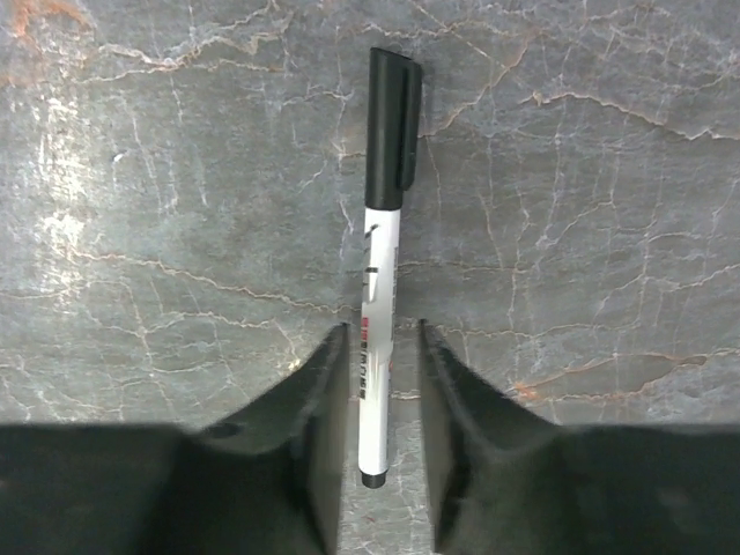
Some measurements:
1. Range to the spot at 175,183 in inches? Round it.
6 inches
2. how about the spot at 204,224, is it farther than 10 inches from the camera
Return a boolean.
false
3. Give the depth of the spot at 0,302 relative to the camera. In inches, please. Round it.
6 inches
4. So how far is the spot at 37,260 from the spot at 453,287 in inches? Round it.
5 inches
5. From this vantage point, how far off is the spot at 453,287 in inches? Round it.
6 inches
